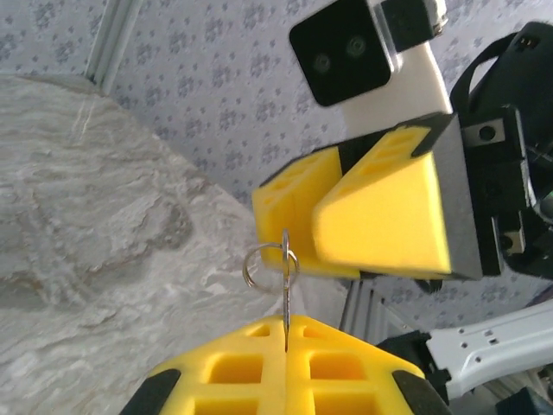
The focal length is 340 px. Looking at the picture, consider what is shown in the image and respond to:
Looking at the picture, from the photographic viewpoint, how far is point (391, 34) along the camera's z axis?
0.469 ft

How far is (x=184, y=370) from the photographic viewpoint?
0.063m

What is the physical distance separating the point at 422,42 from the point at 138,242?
1.406 feet

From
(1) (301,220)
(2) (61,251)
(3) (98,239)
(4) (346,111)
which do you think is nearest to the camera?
(1) (301,220)

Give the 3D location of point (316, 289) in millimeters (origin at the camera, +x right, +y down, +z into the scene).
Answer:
(66, 150, 626)

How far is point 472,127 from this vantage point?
138 millimetres

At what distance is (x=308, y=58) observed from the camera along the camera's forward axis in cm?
16.1

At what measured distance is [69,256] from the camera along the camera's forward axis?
1.283 feet

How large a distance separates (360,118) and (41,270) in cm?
37.3

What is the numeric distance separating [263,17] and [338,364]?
67.9 centimetres

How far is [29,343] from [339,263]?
0.345m

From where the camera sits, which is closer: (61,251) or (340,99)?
(340,99)

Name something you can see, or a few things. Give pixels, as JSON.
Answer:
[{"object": "key", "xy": [285, 294]}, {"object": "small wire ring", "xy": [259, 266]}]

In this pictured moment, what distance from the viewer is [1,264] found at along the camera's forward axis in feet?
1.126

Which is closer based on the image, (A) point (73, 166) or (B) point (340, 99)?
(B) point (340, 99)

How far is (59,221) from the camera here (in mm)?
418

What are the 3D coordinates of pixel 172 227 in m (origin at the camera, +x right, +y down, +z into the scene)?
(-0.168, 0.031, 0.526)

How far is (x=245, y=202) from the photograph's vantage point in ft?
2.521
